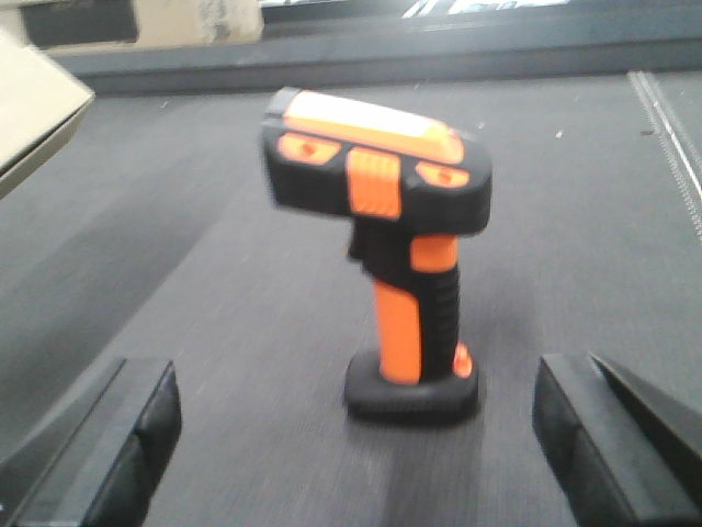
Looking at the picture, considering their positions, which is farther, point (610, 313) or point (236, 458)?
point (610, 313)

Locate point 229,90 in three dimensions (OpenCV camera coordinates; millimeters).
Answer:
(-209, -270, 941)

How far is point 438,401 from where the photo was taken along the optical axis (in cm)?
29.5

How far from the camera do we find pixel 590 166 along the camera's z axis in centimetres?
54.9

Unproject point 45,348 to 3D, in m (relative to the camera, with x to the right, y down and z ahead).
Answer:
(-0.231, 0.077, 0.416)

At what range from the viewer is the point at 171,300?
447mm

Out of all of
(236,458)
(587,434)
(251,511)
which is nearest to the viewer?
(587,434)

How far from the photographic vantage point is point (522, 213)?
49.0cm

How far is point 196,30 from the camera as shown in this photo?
0.927m

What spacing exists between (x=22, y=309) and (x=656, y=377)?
47.9 centimetres

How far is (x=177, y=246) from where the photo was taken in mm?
521

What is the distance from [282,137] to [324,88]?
2.273ft

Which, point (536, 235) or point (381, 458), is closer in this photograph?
point (381, 458)

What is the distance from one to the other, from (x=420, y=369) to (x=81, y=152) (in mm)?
668

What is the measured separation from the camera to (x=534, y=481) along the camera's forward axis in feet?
0.901

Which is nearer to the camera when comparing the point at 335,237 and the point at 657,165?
the point at 335,237

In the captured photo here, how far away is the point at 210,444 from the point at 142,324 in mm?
144

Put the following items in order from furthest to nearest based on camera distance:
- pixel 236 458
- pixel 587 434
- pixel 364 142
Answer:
pixel 236 458 > pixel 364 142 > pixel 587 434

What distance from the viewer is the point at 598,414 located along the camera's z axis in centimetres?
8.9

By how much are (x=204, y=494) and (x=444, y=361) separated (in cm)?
14.6

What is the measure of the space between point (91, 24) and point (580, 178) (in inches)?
34.21

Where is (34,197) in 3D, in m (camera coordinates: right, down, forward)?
(-0.383, -0.061, 0.665)

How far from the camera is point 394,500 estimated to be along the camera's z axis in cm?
27.6
